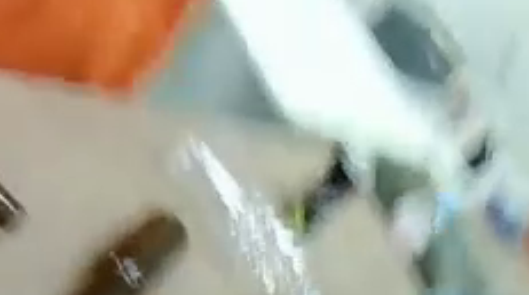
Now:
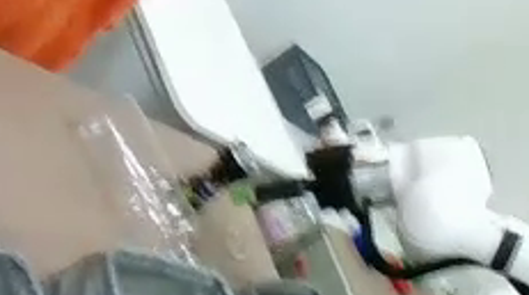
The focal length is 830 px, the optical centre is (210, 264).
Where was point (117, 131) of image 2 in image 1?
[212, 157]
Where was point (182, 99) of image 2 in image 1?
[276, 94]
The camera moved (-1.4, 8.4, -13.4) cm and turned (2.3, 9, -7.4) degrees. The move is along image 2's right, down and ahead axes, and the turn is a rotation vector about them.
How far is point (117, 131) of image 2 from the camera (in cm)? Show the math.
Match in image 1: (212, 157)
Lens distortion: small
With the camera's turn undone = (212, 157) rotated by (-2.3, -9, 7.4) degrees = (93, 182)
Shift in y = 182 - 131 = 51 px
Pixels from centre = 182 - 264 = -82 px
Depth = (focal length · move down - pixels from centre · move ahead) / shift = (830 · 8.4 - (-82) · (-13.4)) / 51 = (6972 - 1098.8) / 51 = 5873.2 / 51 = 115.2 cm
